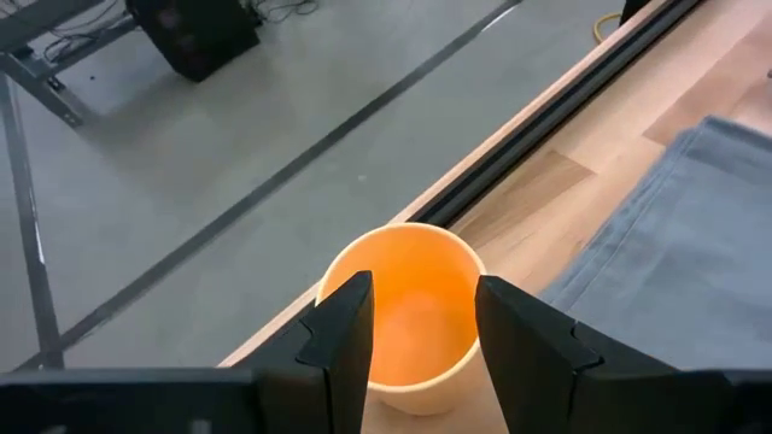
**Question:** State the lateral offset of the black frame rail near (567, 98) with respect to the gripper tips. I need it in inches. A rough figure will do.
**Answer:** Right 6 in

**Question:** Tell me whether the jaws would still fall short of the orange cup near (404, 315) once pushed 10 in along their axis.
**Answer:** No

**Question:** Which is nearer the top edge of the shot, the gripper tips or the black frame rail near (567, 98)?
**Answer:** The black frame rail near (567, 98)

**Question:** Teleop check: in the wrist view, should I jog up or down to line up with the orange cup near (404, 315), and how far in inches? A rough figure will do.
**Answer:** Down 4 in

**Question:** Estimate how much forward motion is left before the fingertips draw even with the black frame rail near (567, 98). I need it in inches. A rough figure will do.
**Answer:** Around 11 in

